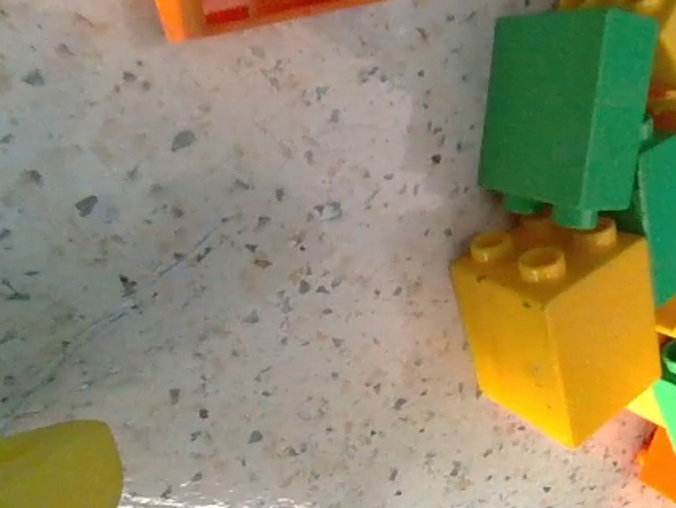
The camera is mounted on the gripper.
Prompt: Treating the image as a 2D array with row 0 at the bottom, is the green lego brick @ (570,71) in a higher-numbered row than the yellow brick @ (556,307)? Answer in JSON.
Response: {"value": "yes"}

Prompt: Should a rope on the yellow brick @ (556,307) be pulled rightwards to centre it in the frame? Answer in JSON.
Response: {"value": "no"}

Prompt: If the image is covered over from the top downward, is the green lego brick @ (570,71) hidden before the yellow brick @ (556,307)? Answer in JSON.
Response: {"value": "yes"}

